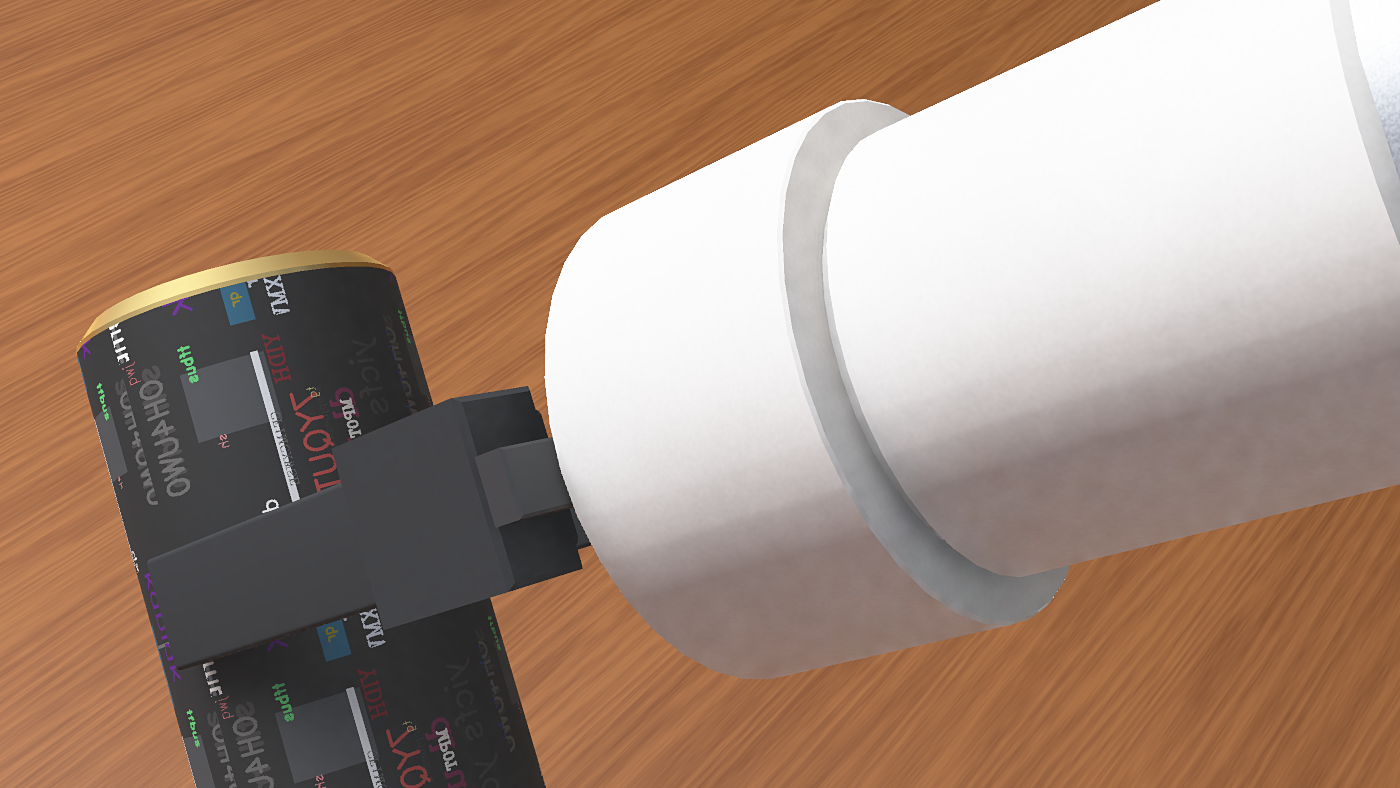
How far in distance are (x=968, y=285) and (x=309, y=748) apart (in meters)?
0.163

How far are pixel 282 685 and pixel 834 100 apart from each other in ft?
3.110

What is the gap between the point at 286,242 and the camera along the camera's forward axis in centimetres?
103.8

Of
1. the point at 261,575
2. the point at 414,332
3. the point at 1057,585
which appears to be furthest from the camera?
the point at 414,332

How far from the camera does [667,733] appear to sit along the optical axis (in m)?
0.711

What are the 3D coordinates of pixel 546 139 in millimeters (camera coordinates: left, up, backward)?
(111, 183, -1142)

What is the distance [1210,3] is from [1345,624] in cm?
64.0

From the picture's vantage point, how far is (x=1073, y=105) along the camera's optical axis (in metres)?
0.193

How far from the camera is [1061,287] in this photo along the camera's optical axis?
0.188 metres

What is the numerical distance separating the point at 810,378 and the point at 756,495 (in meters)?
0.018

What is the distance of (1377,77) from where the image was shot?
0.535 ft

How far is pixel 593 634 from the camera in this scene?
0.760 m

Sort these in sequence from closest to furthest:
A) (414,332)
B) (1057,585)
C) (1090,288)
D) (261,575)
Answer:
1. (1090,288)
2. (1057,585)
3. (261,575)
4. (414,332)

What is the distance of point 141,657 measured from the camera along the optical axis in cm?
75.2

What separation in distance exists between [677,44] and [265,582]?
103.6cm

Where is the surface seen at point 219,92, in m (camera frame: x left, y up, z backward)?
(0.366, 0.230, -1.207)

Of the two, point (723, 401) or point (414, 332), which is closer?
point (723, 401)

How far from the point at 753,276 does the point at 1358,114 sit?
7.7cm

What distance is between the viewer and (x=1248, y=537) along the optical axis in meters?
0.806

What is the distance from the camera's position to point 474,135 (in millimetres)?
1149

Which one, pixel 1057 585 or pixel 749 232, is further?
pixel 1057 585

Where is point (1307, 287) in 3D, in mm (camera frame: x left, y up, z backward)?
(-66, 12, -173)
